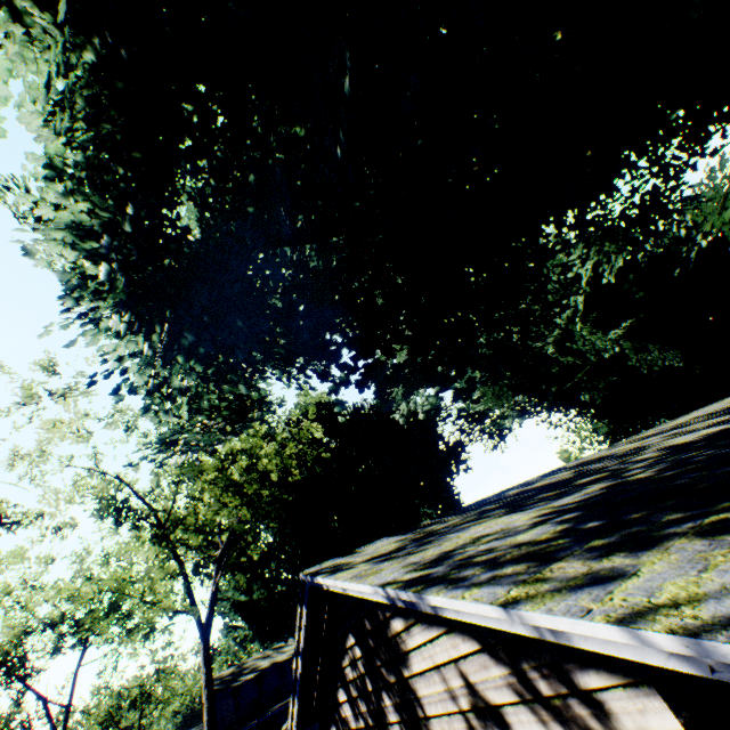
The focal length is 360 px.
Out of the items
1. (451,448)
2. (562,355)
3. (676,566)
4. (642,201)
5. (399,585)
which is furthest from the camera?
(451,448)

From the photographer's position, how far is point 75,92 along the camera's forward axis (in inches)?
198

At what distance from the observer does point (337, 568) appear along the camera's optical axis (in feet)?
19.8

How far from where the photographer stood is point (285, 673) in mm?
44188

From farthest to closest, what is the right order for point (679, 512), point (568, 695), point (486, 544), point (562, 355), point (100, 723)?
point (100, 723), point (562, 355), point (486, 544), point (679, 512), point (568, 695)

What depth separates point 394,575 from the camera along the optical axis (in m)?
4.30

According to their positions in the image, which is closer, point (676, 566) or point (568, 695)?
point (676, 566)

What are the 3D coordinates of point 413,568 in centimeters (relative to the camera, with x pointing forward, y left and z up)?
(432, -57, -241)

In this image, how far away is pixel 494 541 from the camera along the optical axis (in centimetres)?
434

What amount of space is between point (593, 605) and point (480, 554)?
6.50ft

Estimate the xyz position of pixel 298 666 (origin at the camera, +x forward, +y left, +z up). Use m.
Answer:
(8.09, 1.48, -6.69)

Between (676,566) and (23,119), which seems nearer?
(676,566)

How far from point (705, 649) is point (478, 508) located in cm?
647

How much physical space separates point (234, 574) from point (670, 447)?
130 feet

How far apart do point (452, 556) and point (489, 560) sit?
78 cm

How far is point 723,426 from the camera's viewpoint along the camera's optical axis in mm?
7777

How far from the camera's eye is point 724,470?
408 centimetres

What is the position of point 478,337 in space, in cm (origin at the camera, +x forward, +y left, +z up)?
(566, -176, 43)

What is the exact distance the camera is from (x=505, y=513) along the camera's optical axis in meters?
5.92

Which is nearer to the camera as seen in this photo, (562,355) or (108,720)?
(562,355)

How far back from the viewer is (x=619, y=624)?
5.95ft

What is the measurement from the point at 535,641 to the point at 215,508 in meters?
26.9

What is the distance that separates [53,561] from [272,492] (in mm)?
13712
